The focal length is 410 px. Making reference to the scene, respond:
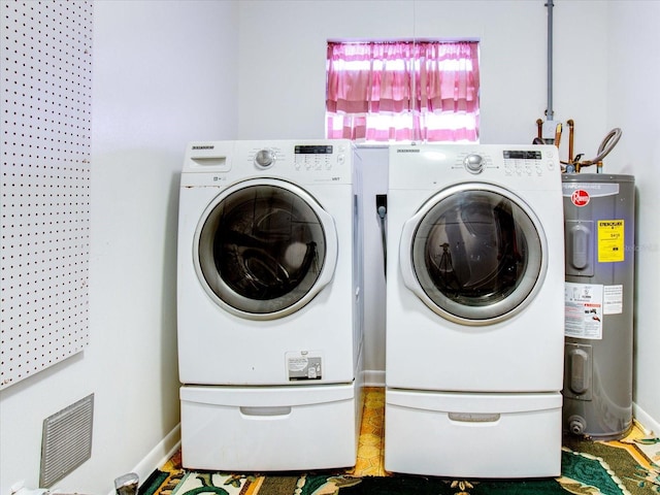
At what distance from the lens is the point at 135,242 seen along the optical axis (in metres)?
1.44

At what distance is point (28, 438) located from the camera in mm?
1028

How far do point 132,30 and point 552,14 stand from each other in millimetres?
2131

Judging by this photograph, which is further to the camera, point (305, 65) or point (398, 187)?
point (305, 65)

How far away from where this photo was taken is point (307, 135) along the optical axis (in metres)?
2.42

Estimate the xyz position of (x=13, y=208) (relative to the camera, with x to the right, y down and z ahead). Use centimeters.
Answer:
(-73, -9, 95)

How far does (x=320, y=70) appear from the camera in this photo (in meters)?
2.40

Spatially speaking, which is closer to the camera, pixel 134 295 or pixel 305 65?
pixel 134 295

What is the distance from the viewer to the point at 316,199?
150 cm

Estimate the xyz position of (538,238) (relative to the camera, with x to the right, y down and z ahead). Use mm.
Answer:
(741, -31, 1457)

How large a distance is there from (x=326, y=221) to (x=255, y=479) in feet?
3.25

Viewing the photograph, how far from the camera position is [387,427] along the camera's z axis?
59.9 inches

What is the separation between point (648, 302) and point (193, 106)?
2.22m

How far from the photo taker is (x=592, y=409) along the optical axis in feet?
5.68

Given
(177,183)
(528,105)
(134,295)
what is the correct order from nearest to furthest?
(134,295), (177,183), (528,105)

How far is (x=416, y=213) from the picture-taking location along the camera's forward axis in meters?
1.49

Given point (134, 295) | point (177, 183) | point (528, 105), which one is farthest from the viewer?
point (528, 105)

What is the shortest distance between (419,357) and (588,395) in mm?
835

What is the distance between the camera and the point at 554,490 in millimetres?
1424

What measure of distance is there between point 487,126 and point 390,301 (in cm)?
137

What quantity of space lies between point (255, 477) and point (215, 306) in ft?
2.16

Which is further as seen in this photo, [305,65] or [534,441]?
[305,65]

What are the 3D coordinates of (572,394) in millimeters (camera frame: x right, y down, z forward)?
(1036, 627, 1752)
